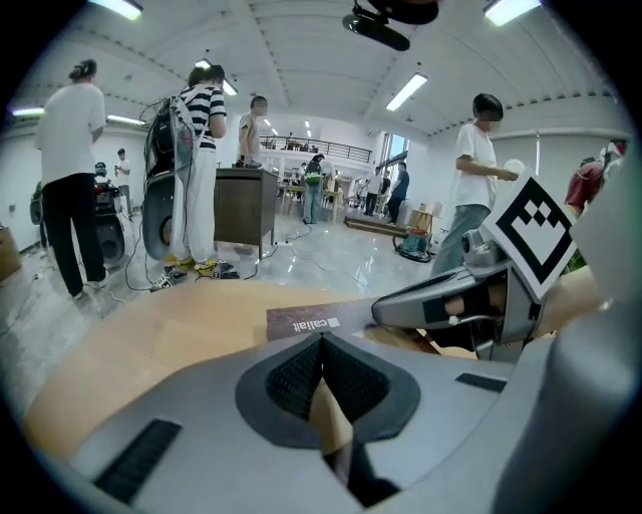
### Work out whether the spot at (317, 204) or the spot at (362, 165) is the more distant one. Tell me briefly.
The spot at (362, 165) sits farther back.

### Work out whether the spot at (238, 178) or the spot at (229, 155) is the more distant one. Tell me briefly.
The spot at (229, 155) sits farther back.

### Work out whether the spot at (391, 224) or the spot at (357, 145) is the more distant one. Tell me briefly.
The spot at (357, 145) sits farther back.

